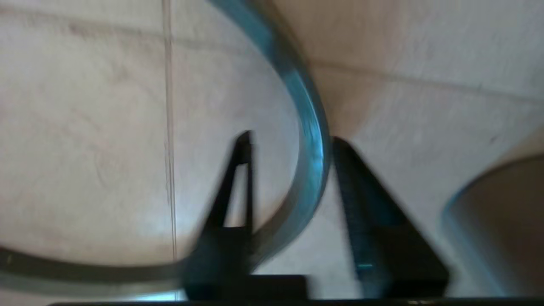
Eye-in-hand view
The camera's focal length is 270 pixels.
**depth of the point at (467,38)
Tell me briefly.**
The point at (467,38) has a depth from the camera of 12.4 cm.

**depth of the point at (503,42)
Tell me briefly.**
The point at (503,42) has a depth from the camera of 12.7 cm.

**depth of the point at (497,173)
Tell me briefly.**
The point at (497,173) has a depth from the camera of 17.5 cm.

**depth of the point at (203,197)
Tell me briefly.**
The point at (203,197) has a depth from the camera of 18.5 cm.

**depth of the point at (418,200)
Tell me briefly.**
The point at (418,200) has a depth from the camera of 20.2 cm.

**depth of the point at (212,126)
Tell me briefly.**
The point at (212,126) has a depth from the camera of 14.7 cm.

